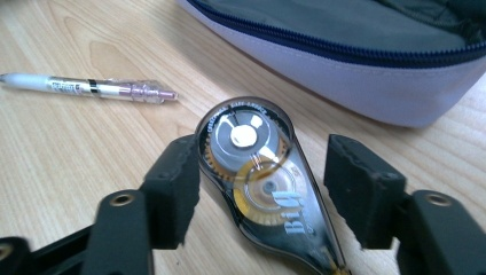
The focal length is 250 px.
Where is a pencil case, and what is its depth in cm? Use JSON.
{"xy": [386, 55], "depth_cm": 9.3}
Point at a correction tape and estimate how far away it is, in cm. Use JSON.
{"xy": [252, 159], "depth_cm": 11.3}
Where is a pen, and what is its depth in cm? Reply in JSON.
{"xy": [143, 91], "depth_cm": 15.2}
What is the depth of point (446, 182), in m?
0.109
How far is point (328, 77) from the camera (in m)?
0.111
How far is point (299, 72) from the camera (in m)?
0.120
